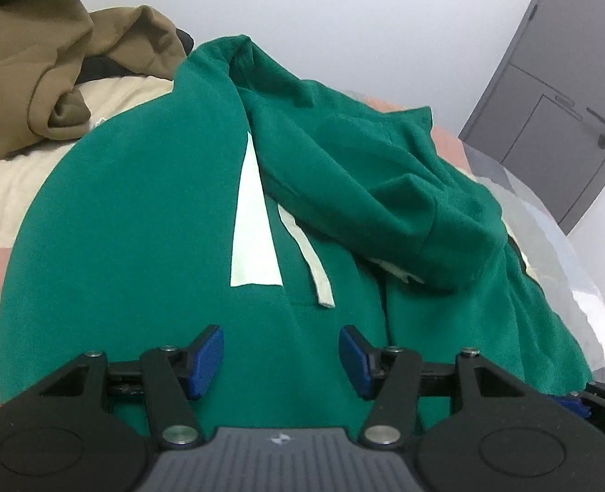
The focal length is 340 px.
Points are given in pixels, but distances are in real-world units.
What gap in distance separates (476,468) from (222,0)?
1706 mm

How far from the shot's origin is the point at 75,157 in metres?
0.22

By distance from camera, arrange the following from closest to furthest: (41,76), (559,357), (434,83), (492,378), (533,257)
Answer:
(492,378) → (41,76) → (559,357) → (533,257) → (434,83)

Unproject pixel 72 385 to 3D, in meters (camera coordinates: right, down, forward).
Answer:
(-0.066, 0.040, 0.078)

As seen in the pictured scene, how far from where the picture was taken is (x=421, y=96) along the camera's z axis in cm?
168.2

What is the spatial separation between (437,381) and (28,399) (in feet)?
0.38

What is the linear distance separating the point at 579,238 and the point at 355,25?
1356 millimetres

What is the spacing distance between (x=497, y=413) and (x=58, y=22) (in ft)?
1.68

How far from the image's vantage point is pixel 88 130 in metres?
0.32

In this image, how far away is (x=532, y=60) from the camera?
1308 millimetres

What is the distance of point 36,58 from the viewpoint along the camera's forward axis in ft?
0.84

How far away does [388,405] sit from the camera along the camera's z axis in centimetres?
7.2

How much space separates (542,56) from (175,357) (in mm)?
1974

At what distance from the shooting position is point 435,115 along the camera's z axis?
1769mm

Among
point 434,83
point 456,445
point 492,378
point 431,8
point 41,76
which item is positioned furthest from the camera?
point 434,83

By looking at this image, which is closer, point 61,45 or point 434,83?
point 61,45

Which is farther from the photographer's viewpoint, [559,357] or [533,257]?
[533,257]

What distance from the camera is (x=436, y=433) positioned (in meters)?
0.06

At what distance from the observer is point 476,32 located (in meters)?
1.42

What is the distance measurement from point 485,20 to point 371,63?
72.2cm

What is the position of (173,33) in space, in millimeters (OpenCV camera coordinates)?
(-203, -348, 459)

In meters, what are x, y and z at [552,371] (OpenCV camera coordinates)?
(0.284, 0.135, 0.296)

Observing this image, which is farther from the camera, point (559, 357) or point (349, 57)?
point (349, 57)
